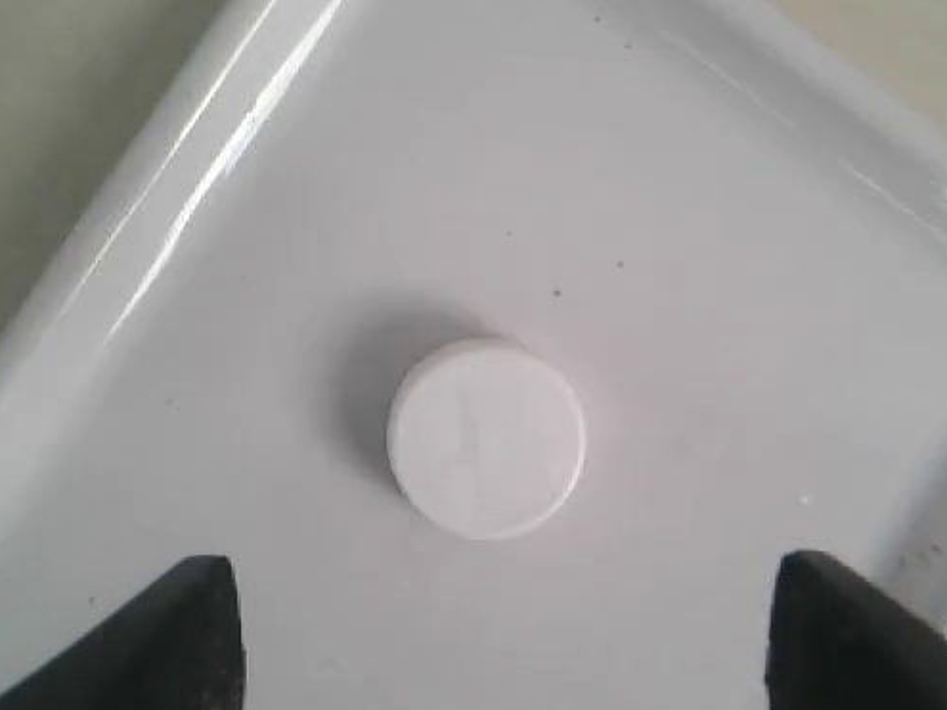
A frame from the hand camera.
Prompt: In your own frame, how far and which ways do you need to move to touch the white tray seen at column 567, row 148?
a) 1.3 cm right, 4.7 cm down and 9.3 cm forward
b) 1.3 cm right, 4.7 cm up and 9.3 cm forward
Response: b

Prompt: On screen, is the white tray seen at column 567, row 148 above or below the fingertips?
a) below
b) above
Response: b

